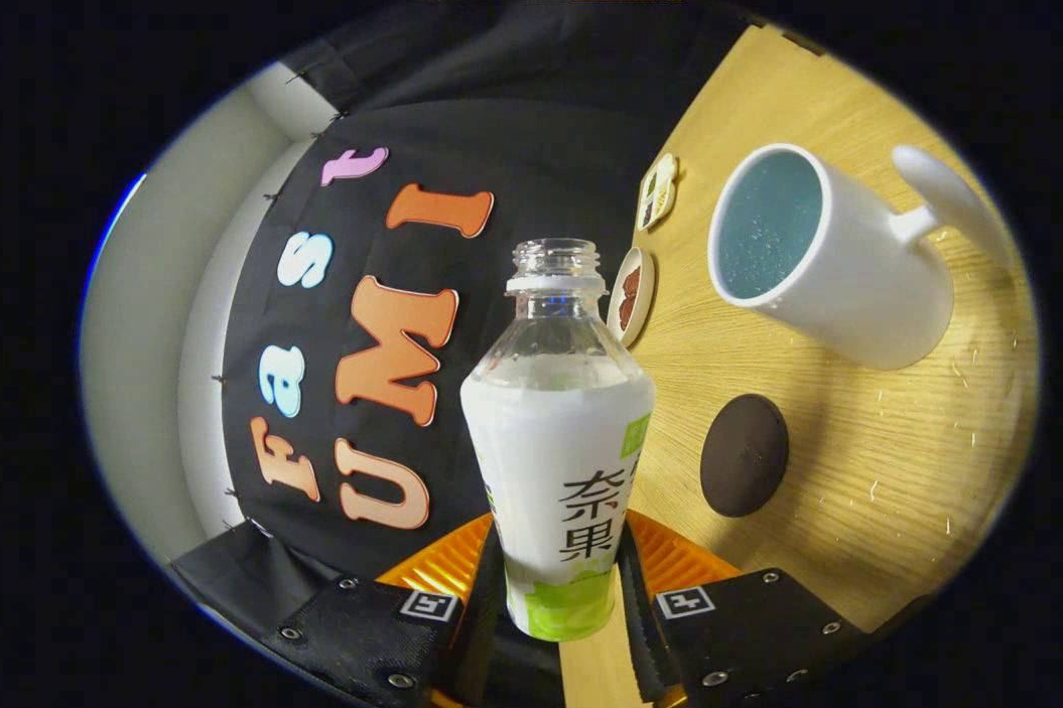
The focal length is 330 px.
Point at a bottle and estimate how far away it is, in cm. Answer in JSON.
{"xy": [559, 441], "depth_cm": 8.3}
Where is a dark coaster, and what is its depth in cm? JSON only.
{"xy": [744, 453], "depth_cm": 22.0}
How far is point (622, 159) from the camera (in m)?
0.721
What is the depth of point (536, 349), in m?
0.091
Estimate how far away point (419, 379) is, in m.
0.701
